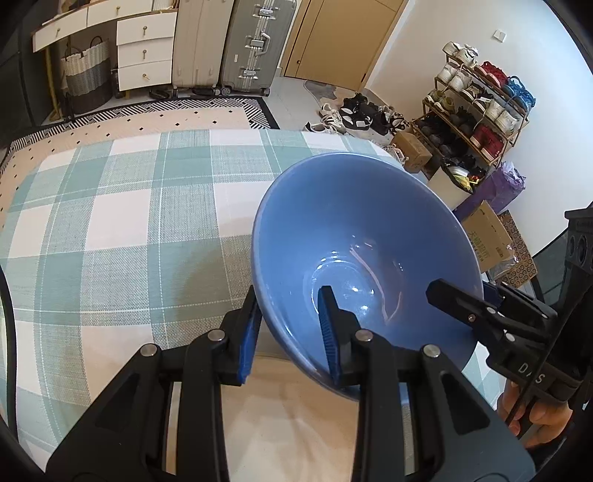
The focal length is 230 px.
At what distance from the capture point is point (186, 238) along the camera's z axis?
0.26 m

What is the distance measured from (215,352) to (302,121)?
1671 mm

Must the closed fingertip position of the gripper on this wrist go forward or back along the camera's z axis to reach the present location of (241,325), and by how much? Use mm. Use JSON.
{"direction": "back", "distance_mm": 40}

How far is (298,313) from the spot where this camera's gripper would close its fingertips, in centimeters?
4.0

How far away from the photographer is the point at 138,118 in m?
1.09

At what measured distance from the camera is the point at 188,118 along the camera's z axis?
1197mm

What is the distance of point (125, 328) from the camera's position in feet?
0.58

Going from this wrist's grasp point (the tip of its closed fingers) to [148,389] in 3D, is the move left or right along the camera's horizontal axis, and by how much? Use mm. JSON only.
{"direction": "left", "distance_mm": 48}

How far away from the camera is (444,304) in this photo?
0.15 m

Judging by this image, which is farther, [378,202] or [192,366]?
[378,202]

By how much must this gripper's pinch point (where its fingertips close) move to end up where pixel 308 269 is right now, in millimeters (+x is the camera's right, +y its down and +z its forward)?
(15, -3, 64)

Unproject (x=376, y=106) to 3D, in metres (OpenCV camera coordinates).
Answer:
(0.897, -1.331, 2.026)

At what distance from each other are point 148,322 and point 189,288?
0.209 feet

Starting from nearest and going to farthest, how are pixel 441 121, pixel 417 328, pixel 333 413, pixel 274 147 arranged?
1. pixel 417 328
2. pixel 333 413
3. pixel 274 147
4. pixel 441 121

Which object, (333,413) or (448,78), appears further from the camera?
(448,78)

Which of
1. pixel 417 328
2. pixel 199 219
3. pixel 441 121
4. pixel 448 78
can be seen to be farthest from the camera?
pixel 441 121

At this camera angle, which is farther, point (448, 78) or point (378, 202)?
point (448, 78)

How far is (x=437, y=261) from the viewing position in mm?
190

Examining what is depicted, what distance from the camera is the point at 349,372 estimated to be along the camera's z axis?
0.229 feet

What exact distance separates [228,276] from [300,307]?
0.393 ft

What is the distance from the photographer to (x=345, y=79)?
7.664 ft

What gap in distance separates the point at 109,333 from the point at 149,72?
6.008ft

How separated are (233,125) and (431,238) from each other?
1344 mm

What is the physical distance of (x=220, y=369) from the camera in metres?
0.07

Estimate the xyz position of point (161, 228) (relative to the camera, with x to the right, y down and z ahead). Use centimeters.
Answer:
(-16.5, -0.5, 25.5)

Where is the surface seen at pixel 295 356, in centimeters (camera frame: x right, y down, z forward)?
(0.2, 5.7, 9.4)

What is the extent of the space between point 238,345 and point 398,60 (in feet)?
10.43
